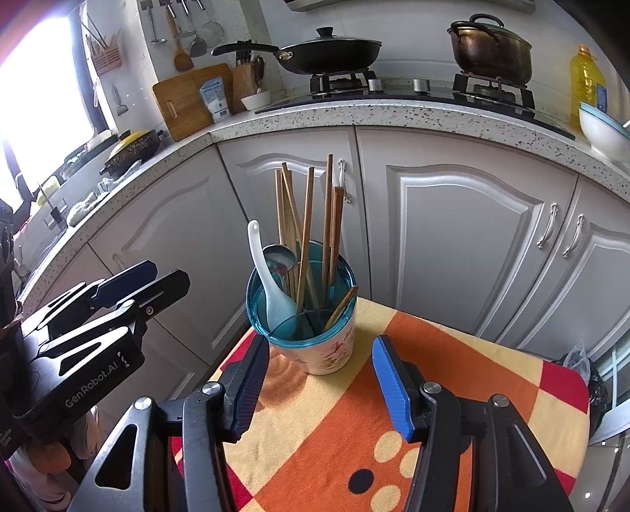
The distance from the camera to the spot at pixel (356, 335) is 13.6 inches.
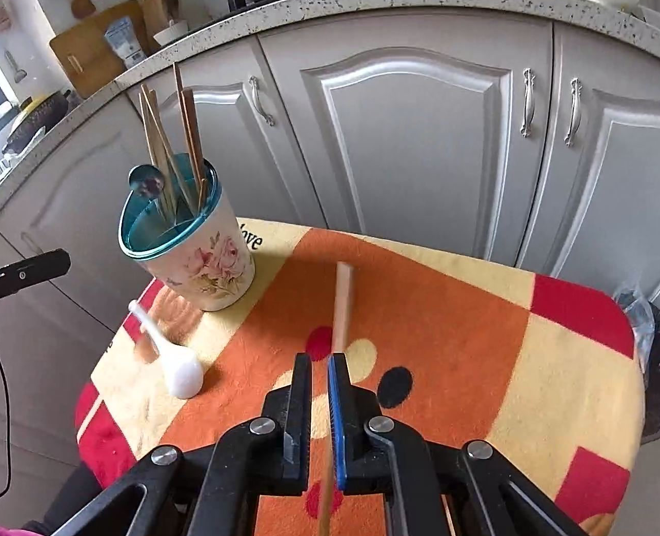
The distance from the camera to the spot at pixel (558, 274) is 21.5 inches.
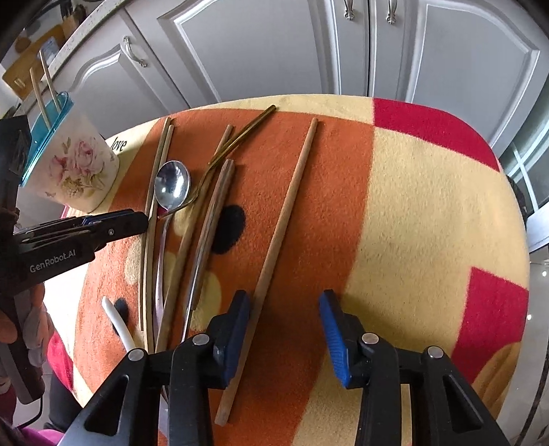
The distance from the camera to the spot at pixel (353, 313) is 4.5 inches.
